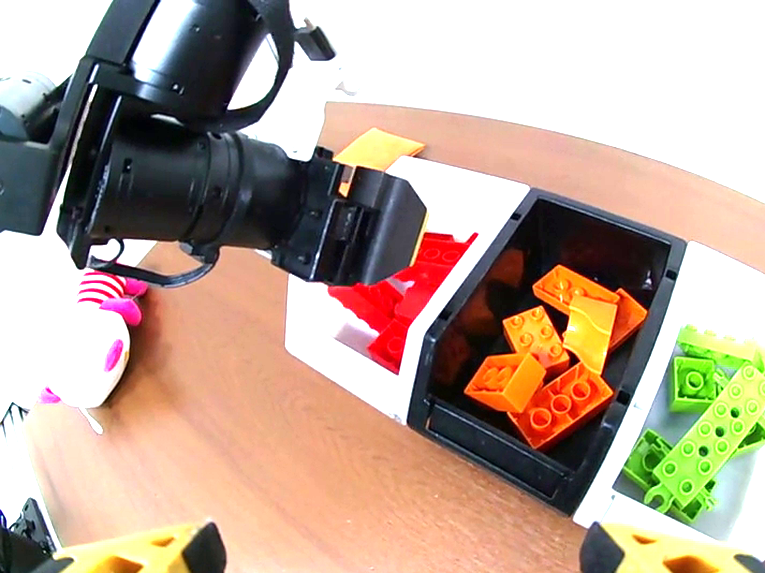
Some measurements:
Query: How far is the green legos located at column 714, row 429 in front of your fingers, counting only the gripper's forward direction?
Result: ~4.2 in.
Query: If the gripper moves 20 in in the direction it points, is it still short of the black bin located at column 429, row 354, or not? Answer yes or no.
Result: No.
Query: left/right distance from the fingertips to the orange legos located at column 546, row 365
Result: Right by 3.4 in.
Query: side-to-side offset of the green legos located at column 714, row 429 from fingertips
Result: Right by 6.9 in.
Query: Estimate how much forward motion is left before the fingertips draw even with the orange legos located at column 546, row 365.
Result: ~7.5 in.
